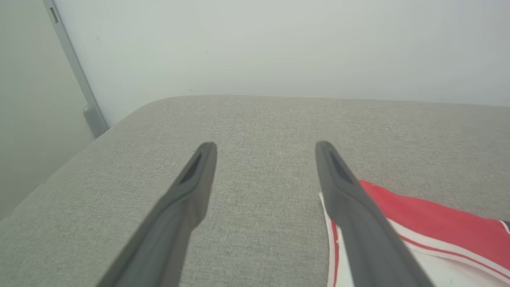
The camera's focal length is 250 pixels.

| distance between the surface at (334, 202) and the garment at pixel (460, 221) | 20.8 cm |
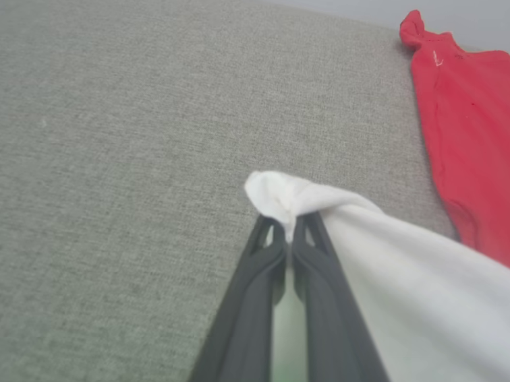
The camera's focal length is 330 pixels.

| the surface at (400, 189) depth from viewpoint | 16.5 cm |
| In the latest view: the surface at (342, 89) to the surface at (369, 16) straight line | 32.9 cm |
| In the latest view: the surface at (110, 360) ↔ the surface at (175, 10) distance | 27.8 cm |
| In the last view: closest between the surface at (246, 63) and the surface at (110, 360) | the surface at (110, 360) |
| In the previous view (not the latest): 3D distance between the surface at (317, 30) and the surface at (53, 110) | 74.1 cm |
